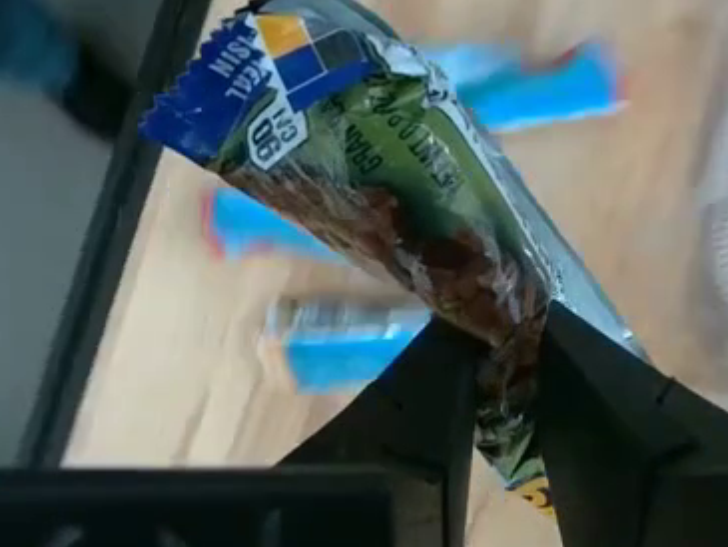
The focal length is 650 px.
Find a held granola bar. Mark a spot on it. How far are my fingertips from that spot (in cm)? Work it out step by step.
Where the fingertips would meet: pixel (515, 334), depth ≈ 10.9 cm
Held granola bar: pixel (399, 168), depth ≈ 8.5 cm
Forward = object depth − fingertip depth = 8.5 − 10.9 = -2.4 cm
Right of the fingertips ≈ -1.7 cm
Down from the fingertips ≈ -2.6 cm
Straight-line distance = √(forward² + right² + down²) = √((-2.4)² + (-1.7)² + (-2.6)²) = 3.9 cm
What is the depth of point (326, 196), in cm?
8.6
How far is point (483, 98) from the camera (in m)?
0.261
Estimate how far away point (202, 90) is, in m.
0.086
